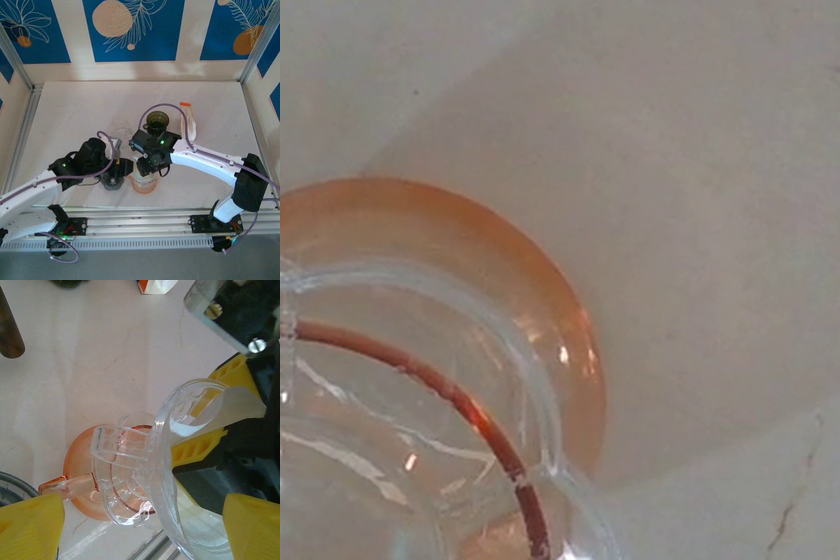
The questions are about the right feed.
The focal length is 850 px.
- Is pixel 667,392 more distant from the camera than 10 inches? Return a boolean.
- False
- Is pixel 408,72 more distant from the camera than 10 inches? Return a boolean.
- False
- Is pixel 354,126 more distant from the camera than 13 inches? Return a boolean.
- False
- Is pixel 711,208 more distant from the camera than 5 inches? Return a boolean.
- True
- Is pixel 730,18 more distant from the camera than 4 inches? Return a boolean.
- True
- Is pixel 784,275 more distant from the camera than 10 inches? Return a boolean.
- False
